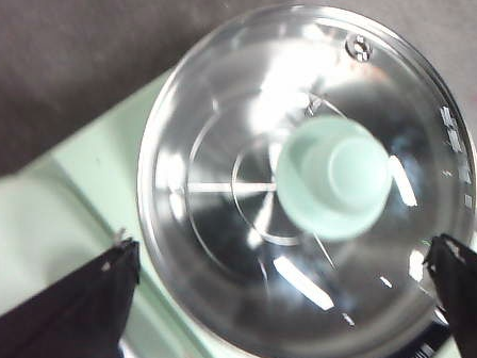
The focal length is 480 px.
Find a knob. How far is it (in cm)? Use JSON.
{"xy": [333, 176], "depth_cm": 17.2}
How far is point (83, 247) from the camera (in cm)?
23.7
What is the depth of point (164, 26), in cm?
35.0
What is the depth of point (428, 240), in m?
0.239
